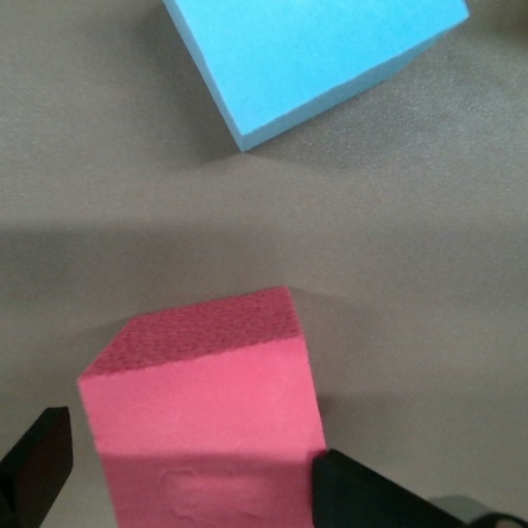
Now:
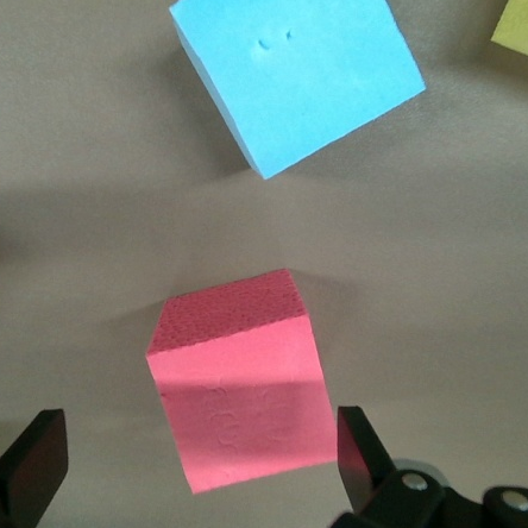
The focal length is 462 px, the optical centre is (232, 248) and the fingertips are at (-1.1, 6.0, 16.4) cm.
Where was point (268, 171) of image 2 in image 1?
[246, 125]
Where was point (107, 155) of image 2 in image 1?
[67, 131]
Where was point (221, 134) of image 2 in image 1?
[205, 108]
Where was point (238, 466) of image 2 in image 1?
out of view
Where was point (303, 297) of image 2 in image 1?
[301, 318]
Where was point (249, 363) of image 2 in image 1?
[219, 401]
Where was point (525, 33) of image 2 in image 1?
out of view
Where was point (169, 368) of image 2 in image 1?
[108, 401]
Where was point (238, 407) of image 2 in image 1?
[201, 462]
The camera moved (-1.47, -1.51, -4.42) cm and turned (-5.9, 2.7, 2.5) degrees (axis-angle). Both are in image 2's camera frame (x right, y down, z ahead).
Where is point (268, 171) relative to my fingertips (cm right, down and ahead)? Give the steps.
In image 1: (246, 125)
Lens distortion: small
Corrected for the turn = (246, 125) rotated by (5.9, -2.7, -2.5) degrees = (218, 72)
Disparity in y = 72 - 171 = -99 px
Pixels from centre = 72 - 248 = -176 px
Depth = (focal length * move down - pixels from centre * move ahead) / disparity = (462 * (-1.51) - (-176) * (-4.42)) / (-99) = (-697.62 - 777.92) / (-99) = -1475.54 / (-99) = 14.9 cm
Right of the camera = (x - centre x) * depth / focal length = (268 - 232) * 14.9 / 462 = 1.2 cm
Down from the camera = (y - centre y) * depth / focal length = (171 - 248) * 14.9 / 462 = -2.5 cm
Offset = (right, down, depth) - fingertips = (1.2, -2.5, 14.9) - (-1.1, 6.0, 16.4) = (2.3, -8.5, -1.5) cm
Would the fingertips close on that exact spot? no
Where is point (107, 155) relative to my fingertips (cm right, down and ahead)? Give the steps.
In image 1: (67, 131)
Lens distortion: small
Corrected for the turn = (67, 131) rotated by (5.9, -2.7, -2.5) degrees = (30, 84)
Disparity in x = 30 - 107 = -77 px
Pixels from centre = 30 - 232 = -202 px
Depth = (focal length * move right - pixels from centre * move ahead) / disparity = (462 * (-1.47) - (-202) * (-4.42)) / (-77) = (-679.14 - 892.84) / (-77) = -1571.98 / (-77) = 20.4 cm
Right of the camera = (x - centre x) * depth / focal length = (107 - 232) * 20.4 / 462 = -5.5 cm
Down from the camera = (y - centre y) * depth / focal length = (155 - 248) * 20.4 / 462 = -4.1 cm
Offset = (right, down, depth) - fingertips = (-5.5, -4.1, 20.4) - (-1.1, 6.0, 16.4) = (-4.4, -10.1, 4.0) cm
Would the fingertips close on that exact spot? no
